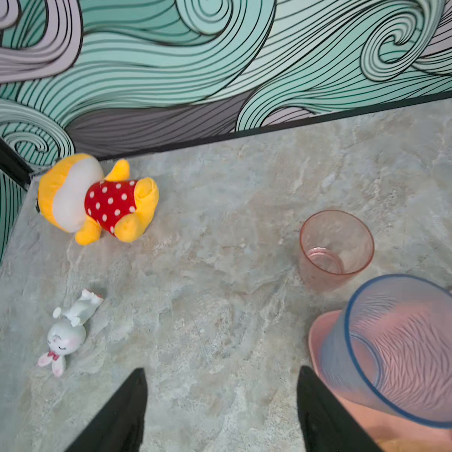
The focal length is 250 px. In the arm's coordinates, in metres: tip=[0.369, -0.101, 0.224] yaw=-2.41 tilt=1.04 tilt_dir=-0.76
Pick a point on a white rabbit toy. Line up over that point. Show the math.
White rabbit toy: at (67, 333)
Where the gripper would land: (247, 395)
Gap right in the image ≈ -0.212 m
Gap up in the image ≈ 0.064 m
Image right, in the arm's axes = (cos(yaw), sin(yaw)) = (cos(-2.41), sin(-2.41)) = (-0.744, -0.668)
Image up, in the arm's axes = (-sin(yaw), cos(yaw)) = (0.668, -0.744)
Move = gap right × image right + gap up × image up = -0.212 × (-0.744, -0.668) + 0.064 × (0.668, -0.744) = (0.200, 0.094) m
New position = tip + move = (0.369, -0.101) + (0.200, 0.094) = (0.569, -0.007) m
Length of the move = √(0.200² + 0.094²) = 0.221 m
Lined up before moving (within 0.02 m)? 0.221 ≥ 0.02, so no
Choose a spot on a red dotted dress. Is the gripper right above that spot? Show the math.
Red dotted dress: at (110, 196)
Where the gripper would land: (247, 395)
Gap right in the image ≈ -0.177 m
Gap up in the image ≈ 0.230 m
Image right, in the arm's axes = (cos(yaw), sin(yaw)) = (cos(-2.41), sin(-2.41)) = (-0.744, -0.668)
Image up, in the arm's axes = (-sin(yaw), cos(yaw)) = (0.668, -0.744)
Move = gap right × image right + gap up × image up = -0.177 × (-0.744, -0.668) + 0.230 × (0.668, -0.744) = (0.285, -0.053) m
New position = tip + move = (0.369, -0.101) + (0.285, -0.053) = (0.654, -0.154) m
Length of the move = √(0.285² + (-0.053)²) = 0.290 m
Lined up (within 0.02 m)? 0.290 ≥ 0.02, so no
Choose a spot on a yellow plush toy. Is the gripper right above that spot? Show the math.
Yellow plush toy: at (88, 201)
Where the gripper would land: (247, 395)
Gap right in the image ≈ -0.213 m
Gap up in the image ≈ 0.229 m
Image right, in the arm's axes = (cos(yaw), sin(yaw)) = (cos(-2.41), sin(-2.41)) = (-0.744, -0.668)
Image up, in the arm's axes = (-sin(yaw), cos(yaw)) = (0.668, -0.744)
Move = gap right × image right + gap up × image up = -0.213 × (-0.744, -0.668) + 0.229 × (0.668, -0.744) = (0.311, -0.028) m
New position = tip + move = (0.369, -0.101) + (0.311, -0.028) = (0.680, -0.129) m
Length of the move = √(0.311² + (-0.028)²) = 0.312 m
Lined up (within 0.02 m)? 0.312 ≥ 0.02, so no
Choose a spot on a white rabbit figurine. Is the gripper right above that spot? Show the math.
White rabbit figurine: at (88, 303)
Where the gripper would land: (247, 395)
Gap right in the image ≈ -0.202 m
Gap up in the image ≈ 0.100 m
Image right, in the arm's axes = (cos(yaw), sin(yaw)) = (cos(-2.41), sin(-2.41)) = (-0.744, -0.668)
Image up, in the arm's axes = (-sin(yaw), cos(yaw)) = (0.668, -0.744)
Move = gap right × image right + gap up × image up = -0.202 × (-0.744, -0.668) + 0.100 × (0.668, -0.744) = (0.217, 0.061) m
New position = tip + move = (0.369, -0.101) + (0.217, 0.061) = (0.586, -0.040) m
Length of the move = √(0.217² + 0.061²) = 0.225 m
Lined up (within 0.02 m)? 0.225 ≥ 0.02, so no
